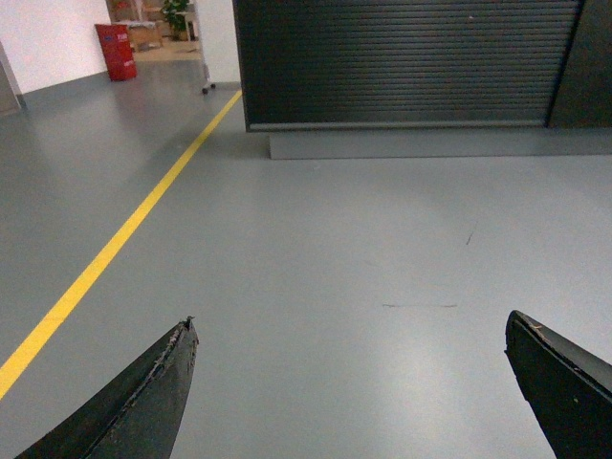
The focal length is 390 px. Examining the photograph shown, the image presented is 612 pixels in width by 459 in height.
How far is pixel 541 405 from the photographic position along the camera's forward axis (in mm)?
86

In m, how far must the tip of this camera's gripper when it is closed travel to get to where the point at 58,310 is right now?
1.078

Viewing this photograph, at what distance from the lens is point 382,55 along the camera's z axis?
5.053 ft

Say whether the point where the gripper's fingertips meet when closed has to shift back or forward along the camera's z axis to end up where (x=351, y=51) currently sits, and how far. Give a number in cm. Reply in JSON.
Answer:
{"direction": "forward", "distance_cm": 143.1}

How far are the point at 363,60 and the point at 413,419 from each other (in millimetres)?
1355

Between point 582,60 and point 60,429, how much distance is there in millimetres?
1999

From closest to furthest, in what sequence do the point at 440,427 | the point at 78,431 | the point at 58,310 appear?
the point at 78,431 → the point at 440,427 → the point at 58,310

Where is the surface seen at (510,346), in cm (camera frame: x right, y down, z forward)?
(5.0, 2.8, 9.8)

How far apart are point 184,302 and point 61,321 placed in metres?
0.287

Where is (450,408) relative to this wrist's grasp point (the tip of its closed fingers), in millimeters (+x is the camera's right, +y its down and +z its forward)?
(242, 299, 611)

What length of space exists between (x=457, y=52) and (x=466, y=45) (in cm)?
3.9

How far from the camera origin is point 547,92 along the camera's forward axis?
1615 mm

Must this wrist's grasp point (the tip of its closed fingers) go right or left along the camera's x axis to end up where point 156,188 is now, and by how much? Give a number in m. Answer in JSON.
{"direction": "left", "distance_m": 0.661}

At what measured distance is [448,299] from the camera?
969mm

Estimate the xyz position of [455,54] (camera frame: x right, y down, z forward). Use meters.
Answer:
(0.562, -0.739, 1.541)

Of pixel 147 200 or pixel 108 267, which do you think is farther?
pixel 147 200

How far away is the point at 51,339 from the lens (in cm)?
86.7

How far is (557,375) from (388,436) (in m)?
0.678

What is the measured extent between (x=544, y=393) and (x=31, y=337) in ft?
3.541

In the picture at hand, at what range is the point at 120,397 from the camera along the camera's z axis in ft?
0.235

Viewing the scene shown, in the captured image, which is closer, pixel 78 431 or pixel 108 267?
pixel 78 431

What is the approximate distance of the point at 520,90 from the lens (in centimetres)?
161.0

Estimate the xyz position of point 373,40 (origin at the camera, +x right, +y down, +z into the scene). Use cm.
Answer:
(22.5, -78.2, 151.3)

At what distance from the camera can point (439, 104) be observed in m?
1.634

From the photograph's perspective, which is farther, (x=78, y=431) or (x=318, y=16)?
(x=318, y=16)

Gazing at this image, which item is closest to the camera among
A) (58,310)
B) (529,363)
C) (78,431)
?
(78,431)

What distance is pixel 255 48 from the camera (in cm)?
152.5
